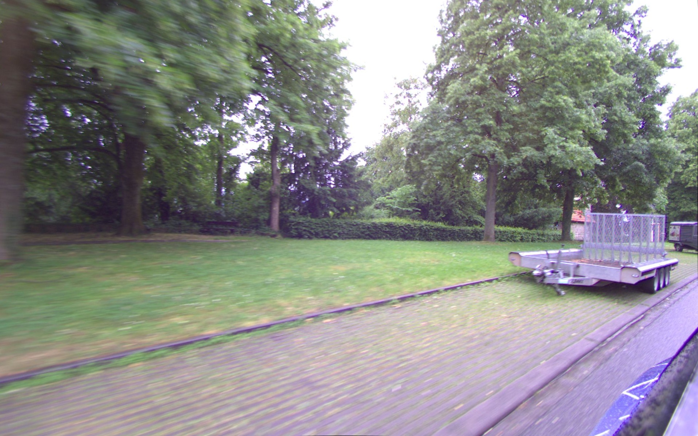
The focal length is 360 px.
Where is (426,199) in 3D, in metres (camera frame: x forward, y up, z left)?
(28.43, 1.06, -6.47)

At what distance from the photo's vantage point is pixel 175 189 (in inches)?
764

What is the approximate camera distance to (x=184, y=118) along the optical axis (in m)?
6.23

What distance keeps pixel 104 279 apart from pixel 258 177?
20.4 m

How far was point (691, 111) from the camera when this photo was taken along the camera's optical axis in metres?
36.7

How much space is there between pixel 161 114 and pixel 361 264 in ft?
17.2

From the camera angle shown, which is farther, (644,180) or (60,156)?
(644,180)

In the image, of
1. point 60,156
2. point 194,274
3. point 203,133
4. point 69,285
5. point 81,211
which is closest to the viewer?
point 69,285

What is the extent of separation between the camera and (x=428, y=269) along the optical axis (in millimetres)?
7790

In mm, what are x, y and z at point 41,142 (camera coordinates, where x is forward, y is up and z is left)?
(15864, 3003, 13303)

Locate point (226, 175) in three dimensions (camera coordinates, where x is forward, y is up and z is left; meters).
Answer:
(23.04, 2.35, 7.52)

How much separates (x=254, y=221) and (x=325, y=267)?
1416 cm

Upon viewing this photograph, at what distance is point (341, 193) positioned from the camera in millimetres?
19930

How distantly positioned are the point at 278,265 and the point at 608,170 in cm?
1877

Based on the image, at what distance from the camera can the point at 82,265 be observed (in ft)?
19.6

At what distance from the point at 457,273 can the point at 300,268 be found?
136 inches

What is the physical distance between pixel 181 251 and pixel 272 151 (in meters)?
11.0

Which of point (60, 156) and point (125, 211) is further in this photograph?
point (60, 156)

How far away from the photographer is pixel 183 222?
63.1 ft

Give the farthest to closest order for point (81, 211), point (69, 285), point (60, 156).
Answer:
point (81, 211), point (60, 156), point (69, 285)

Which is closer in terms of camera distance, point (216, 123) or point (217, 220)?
point (216, 123)

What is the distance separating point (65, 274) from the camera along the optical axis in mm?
5354

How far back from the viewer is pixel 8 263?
552cm
